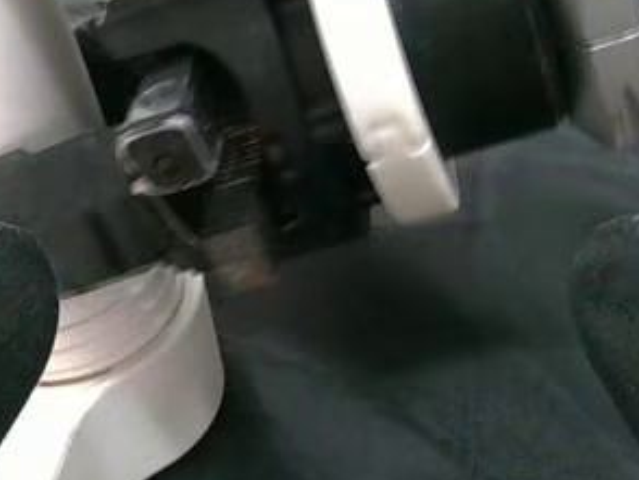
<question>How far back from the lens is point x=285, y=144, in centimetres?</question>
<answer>14.3</answer>
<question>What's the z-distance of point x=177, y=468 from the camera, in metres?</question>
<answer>0.222</answer>
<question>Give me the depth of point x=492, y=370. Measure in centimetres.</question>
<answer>22.8</answer>
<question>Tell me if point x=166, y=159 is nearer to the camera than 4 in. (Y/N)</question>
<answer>N</answer>
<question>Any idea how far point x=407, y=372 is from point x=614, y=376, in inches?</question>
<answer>5.3</answer>
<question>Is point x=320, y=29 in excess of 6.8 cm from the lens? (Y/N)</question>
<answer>Y</answer>
